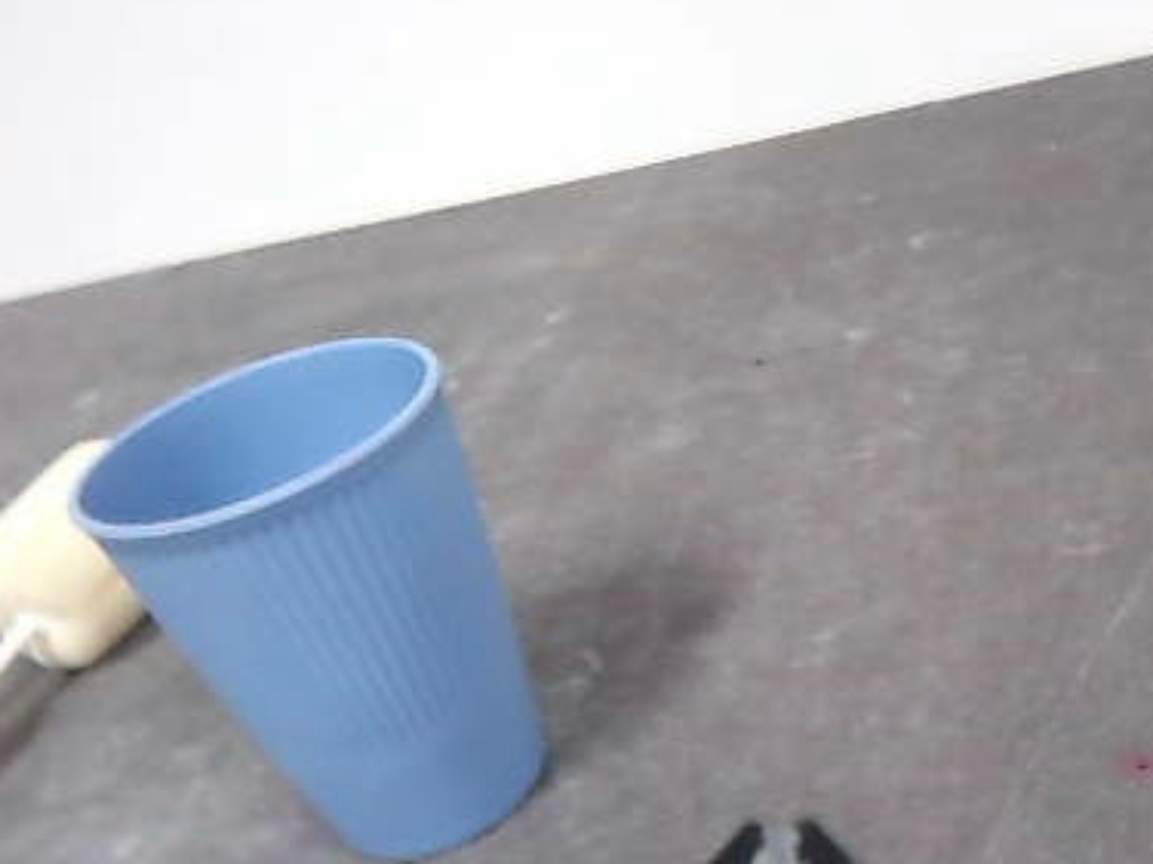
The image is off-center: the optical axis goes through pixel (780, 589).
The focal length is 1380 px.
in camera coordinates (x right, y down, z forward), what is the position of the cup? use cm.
[-9.7, -1.5, 27.3]
